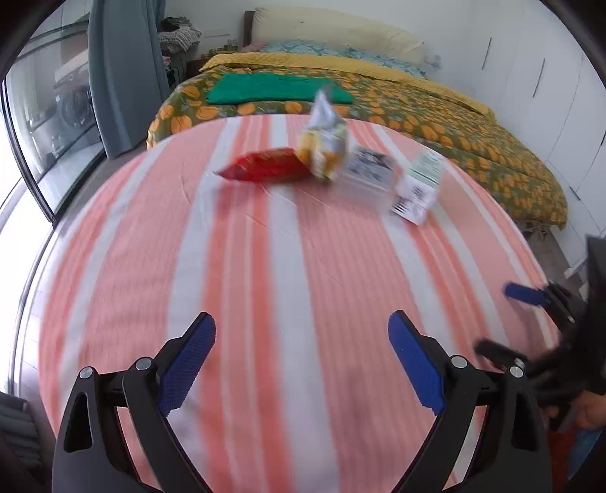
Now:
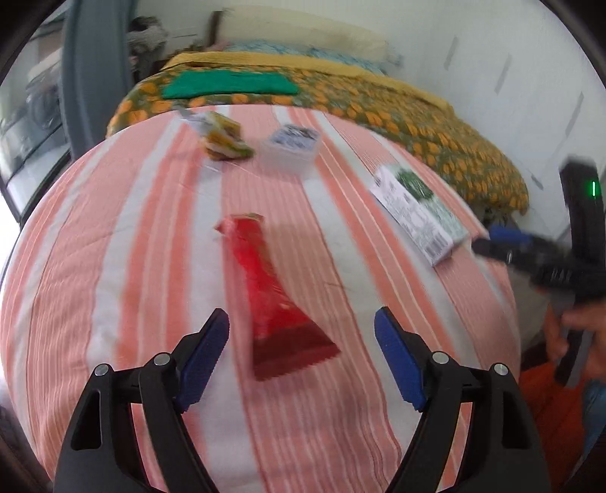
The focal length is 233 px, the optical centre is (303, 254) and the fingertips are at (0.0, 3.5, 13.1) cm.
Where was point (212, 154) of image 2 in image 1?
[281, 180]
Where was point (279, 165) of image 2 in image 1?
[355, 198]
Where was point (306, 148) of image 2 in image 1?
[383, 180]
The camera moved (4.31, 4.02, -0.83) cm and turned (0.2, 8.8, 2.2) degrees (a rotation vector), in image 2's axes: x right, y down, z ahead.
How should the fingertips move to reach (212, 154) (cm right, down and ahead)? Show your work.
Same point in image 1: (281, 180)
Lens distortion: too large to triangulate
Depth: about 23.2 cm
Right of the camera: about -10.3 cm
Down from the camera: about -11.3 cm
From the fingertips = (right, down, depth) - fingertips = (-10.3, -11.3, 23.2) - (0.0, 3.5, 13.1) = (-10.3, -14.8, 10.1) cm
Between the fingers? no
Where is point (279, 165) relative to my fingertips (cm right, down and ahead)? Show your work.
Same point in image 1: (355, 198)
Lens distortion: too large to triangulate
Depth: about 24.3 cm
Right of the camera: about -2.6 cm
Down from the camera: about -9.7 cm
From the fingertips = (right, down, depth) - fingertips = (-2.6, -9.7, 24.3) - (0.0, 3.5, 13.1) = (-2.6, -13.2, 11.2) cm
Between the fingers? no
